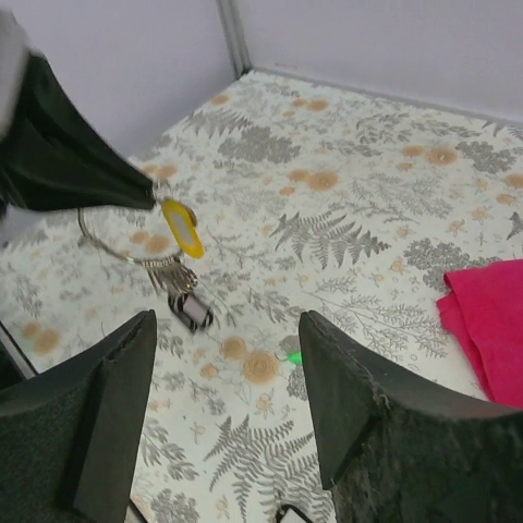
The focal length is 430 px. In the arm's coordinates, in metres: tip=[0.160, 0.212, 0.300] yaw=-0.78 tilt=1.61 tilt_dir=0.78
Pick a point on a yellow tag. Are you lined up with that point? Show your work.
Yellow tag: at (181, 220)
Spot straight below the gripper: (319, 512)
Error right in the image ≈ -0.042 m
Error up in the image ≈ 0.111 m
Image right, in the arm's axes = (cos(yaw), sin(yaw)) = (cos(-0.78), sin(-0.78)) = (0.711, -0.703)
Image up, in the arm's axes = (-sin(yaw), cos(yaw)) = (0.703, 0.711)
Move = error right · image right + error up · image up = -0.042 · (0.711, -0.703) + 0.111 · (0.703, 0.711) = (0.048, 0.108) m
Goal = tip + move = (0.160, 0.212) + (0.048, 0.108) = (0.208, 0.320) m
Length of the move = √(0.048² + 0.108²) = 0.118 m
Lined up (within 0.02 m)? 0.118 ≥ 0.02, so no
